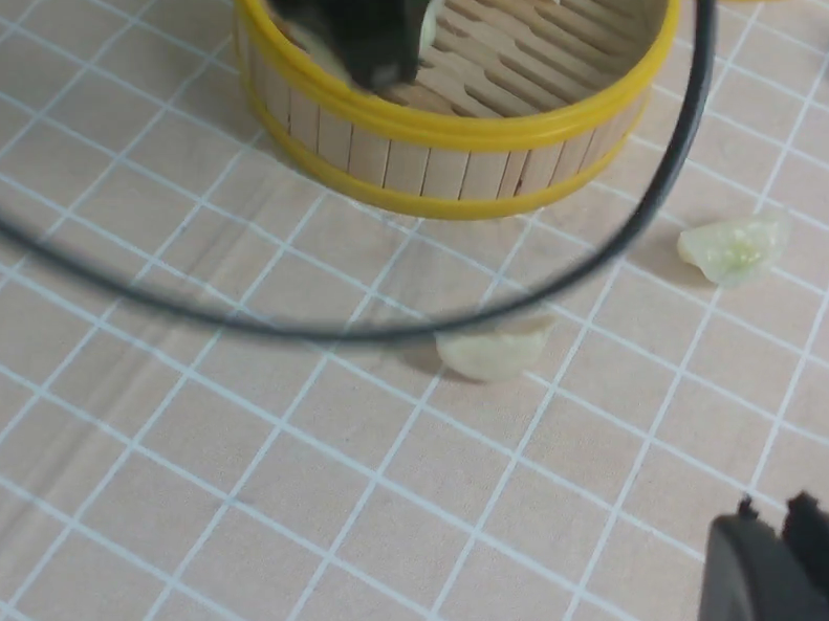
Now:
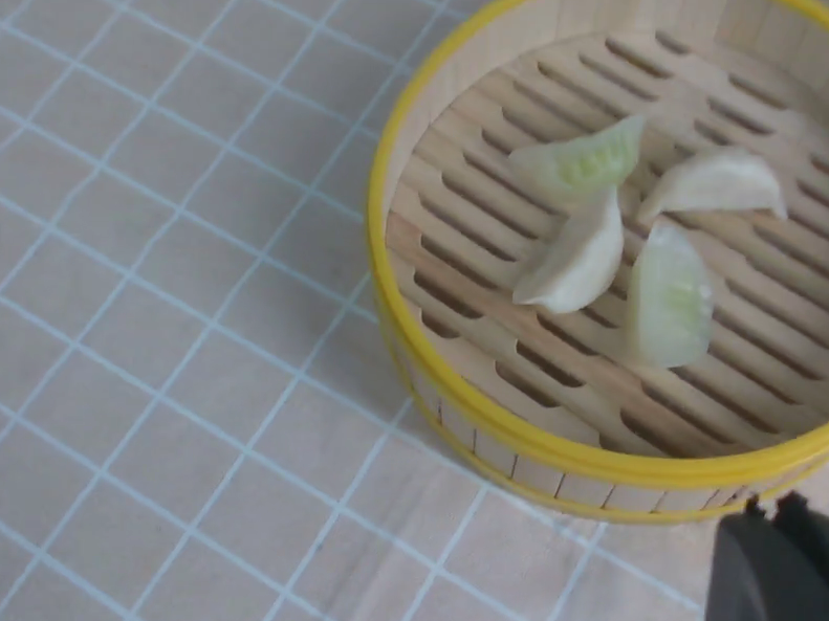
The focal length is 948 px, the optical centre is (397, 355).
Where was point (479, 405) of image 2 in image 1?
[325, 75]
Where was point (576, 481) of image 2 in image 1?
[399, 154]
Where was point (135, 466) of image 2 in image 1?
[16, 167]
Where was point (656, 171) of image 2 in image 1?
out of view
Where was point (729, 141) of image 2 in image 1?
out of view
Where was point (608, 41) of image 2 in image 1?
out of view
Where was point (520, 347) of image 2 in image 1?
hidden
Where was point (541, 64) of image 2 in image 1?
out of view
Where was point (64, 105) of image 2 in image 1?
out of view
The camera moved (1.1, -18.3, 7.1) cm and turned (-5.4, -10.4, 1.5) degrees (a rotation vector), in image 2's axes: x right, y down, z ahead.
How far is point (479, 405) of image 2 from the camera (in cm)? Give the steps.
Same point in image 1: (325, 75)
Lens distortion: small
Corrected for the turn = (325, 75) rotated by (5.4, 10.4, -1.5) degrees = (489, -26)
Shift in y = -26 - 405 = -431 px
Pixels from centre = -26 - 355 = -381 px
Depth = (focal length × move down - pixels from centre × move ahead) / shift = (948 × (-18.3) - (-381) × 7.1) / (-431) = (-17348.4 - (-2705.1)) / (-431) = -14643.3 / (-431) = 34.0 cm
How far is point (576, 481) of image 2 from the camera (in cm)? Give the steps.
Same point in image 1: (399, 154)
Lens distortion: small
Corrected for the turn = (399, 154) rotated by (5.4, 10.4, -1.5) degrees = (569, 52)
Shift in y = 52 - 481 = -429 px
Pixels from centre = 52 - 355 = -303 px
Depth = (focal length × move down - pixels from centre × move ahead) / shift = (948 × (-18.3) - (-303) × 7.1) / (-429) = (-17348.4 - (-2151.3)) / (-429) = -15197.1 / (-429) = 35.4 cm
